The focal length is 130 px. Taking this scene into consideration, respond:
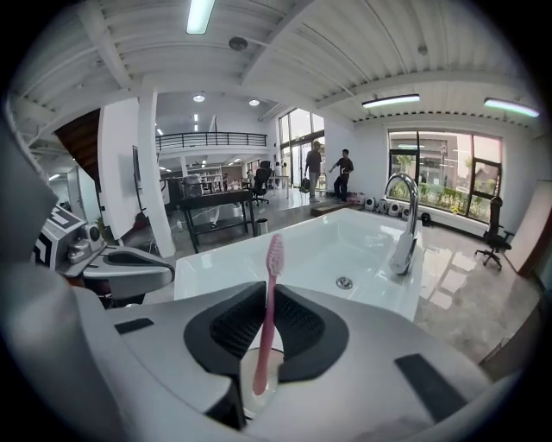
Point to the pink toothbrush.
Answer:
(274,255)

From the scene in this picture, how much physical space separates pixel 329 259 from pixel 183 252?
2.09m

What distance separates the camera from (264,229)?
2170 millimetres

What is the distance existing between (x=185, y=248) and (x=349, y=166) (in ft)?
13.63

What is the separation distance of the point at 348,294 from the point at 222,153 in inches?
282.89

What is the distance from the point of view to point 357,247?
0.57 meters

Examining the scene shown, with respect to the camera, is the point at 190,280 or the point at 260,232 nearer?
the point at 190,280

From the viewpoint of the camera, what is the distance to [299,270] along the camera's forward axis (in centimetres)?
49.5

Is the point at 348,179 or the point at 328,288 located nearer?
the point at 328,288

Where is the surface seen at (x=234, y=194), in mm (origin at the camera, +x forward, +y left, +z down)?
(1704, 542, -356)

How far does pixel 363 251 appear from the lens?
535 millimetres

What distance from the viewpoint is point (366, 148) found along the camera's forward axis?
3.13 m

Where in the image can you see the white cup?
[271,368]

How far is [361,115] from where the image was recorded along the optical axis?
2.56 metres

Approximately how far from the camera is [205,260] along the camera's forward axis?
382 millimetres

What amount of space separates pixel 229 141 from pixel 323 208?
5753 mm

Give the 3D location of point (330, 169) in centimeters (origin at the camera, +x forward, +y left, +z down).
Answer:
(404.8, -192.1, -174.2)

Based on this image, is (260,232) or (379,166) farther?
(379,166)

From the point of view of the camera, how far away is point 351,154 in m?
3.52
